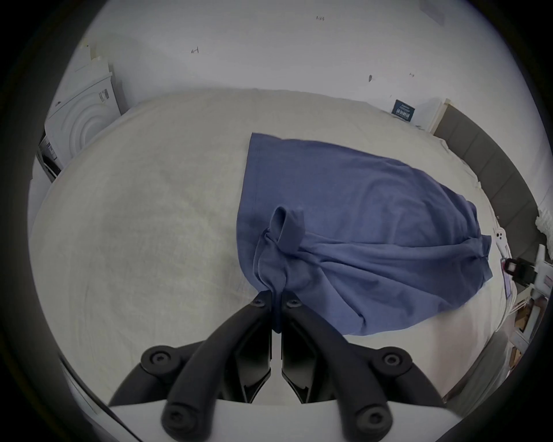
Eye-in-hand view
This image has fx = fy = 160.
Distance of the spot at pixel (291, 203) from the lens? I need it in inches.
The depth is 8.5 in.

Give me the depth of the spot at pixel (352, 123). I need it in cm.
Estimated at 42.7 cm.

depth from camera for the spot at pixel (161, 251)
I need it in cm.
Its depth is about 16.9 cm.

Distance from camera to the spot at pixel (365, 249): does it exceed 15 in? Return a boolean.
False

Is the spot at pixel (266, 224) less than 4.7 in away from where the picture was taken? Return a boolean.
False

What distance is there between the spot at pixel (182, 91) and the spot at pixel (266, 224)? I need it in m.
I get 1.062 m.

